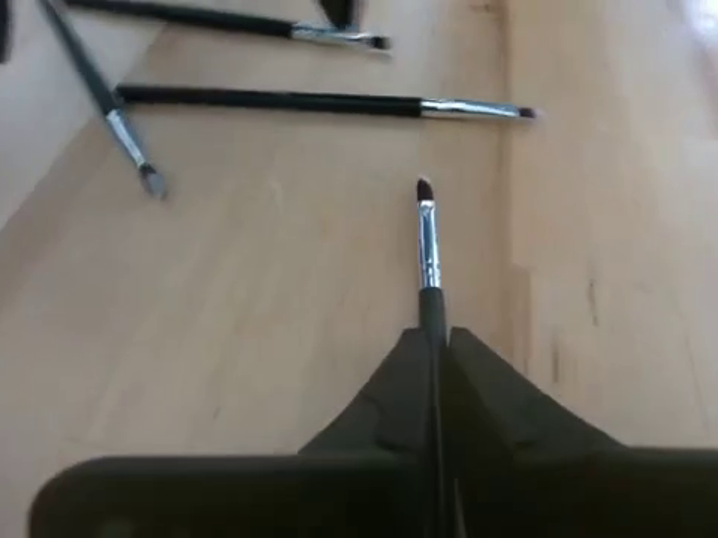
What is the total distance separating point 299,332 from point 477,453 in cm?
7.2

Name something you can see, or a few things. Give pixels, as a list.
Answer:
- thin dark brush (428,245)

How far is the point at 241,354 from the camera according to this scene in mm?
134

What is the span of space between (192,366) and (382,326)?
2.06 inches

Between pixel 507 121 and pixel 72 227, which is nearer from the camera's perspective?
pixel 72 227

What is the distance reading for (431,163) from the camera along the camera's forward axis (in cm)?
17.0

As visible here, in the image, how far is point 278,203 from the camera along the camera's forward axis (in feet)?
0.53

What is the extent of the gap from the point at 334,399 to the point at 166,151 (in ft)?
0.35

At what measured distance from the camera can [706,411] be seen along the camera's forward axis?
0.12 m

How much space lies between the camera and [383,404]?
0.07 metres

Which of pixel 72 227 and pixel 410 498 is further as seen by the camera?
pixel 72 227

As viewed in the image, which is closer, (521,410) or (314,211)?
(521,410)

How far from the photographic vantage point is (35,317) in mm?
141

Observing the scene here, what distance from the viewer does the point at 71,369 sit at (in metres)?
0.13

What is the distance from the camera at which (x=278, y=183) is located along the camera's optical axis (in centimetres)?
16.6

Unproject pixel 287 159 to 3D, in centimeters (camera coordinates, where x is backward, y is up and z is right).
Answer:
(-17.2, 3.8, -2.5)

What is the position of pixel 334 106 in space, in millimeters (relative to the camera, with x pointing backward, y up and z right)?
(-183, 61, -9)

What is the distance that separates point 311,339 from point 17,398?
7.6cm
